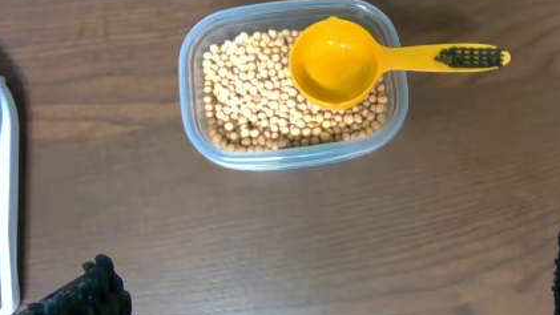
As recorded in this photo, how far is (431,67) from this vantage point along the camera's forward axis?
11.57 inches

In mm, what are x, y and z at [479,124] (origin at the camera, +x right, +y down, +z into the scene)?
(175, -29, 361)

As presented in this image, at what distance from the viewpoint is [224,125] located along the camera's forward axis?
0.326m

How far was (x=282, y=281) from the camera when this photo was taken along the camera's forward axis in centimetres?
35.3

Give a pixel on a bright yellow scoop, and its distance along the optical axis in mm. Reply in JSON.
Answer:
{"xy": [342, 61], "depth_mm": 314}

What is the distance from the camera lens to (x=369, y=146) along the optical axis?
0.973 feet

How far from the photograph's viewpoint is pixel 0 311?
351 mm

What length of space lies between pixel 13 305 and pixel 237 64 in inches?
9.80

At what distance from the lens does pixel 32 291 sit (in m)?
0.366

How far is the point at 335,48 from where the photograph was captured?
0.312 meters

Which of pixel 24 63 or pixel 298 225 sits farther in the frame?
pixel 24 63

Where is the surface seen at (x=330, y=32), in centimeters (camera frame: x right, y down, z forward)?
(3.7, -9.1, 30.8)

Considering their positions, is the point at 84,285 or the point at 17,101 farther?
the point at 17,101

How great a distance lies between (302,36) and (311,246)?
0.167 m

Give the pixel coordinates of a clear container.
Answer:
[287, 84]

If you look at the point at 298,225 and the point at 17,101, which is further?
the point at 17,101

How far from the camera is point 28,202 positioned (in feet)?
1.238

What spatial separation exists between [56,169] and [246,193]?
0.160 meters

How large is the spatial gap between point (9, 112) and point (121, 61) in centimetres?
9.4
